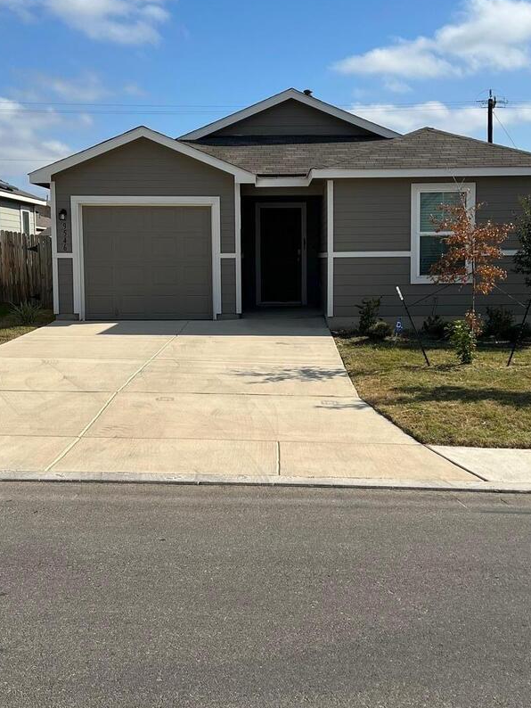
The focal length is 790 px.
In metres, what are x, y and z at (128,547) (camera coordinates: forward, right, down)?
(5.16, -0.89, 1.26)

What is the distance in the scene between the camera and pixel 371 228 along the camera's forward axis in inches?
617

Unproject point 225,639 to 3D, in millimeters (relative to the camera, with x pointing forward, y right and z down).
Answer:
(3913, -194, 1406)

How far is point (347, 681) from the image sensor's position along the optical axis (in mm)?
3547

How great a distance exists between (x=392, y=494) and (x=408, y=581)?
184 cm

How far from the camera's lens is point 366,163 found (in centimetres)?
1546

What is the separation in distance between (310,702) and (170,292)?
1363 centimetres

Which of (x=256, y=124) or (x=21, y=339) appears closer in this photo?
(x=21, y=339)

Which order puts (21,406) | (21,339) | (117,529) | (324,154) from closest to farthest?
1. (117,529)
2. (21,406)
3. (21,339)
4. (324,154)

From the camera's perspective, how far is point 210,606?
429 cm

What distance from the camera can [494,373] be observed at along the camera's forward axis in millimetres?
11368

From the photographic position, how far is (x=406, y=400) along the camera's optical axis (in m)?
9.65

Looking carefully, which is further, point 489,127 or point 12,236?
point 489,127

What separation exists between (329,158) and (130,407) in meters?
9.80

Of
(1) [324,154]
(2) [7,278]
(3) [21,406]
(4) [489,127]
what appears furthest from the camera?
(4) [489,127]

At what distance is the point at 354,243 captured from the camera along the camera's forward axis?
618 inches

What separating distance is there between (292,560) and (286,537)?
0.43 meters

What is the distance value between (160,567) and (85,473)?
2.18m

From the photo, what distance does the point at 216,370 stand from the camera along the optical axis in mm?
11448

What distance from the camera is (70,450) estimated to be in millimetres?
7513

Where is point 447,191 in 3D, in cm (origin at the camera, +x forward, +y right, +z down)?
(1555, 363, -324)

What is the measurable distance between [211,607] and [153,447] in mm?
3501

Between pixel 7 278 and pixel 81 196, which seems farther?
pixel 7 278
